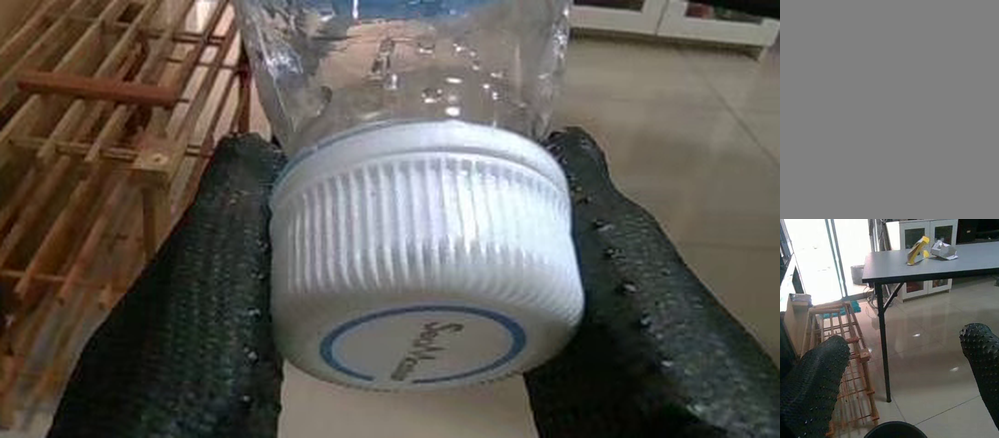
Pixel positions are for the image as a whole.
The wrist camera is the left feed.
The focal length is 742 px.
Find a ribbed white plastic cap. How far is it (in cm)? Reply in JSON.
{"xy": [422, 264], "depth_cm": 6.2}
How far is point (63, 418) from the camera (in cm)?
5.9
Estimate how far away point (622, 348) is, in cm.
6.2
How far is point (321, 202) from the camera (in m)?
0.069
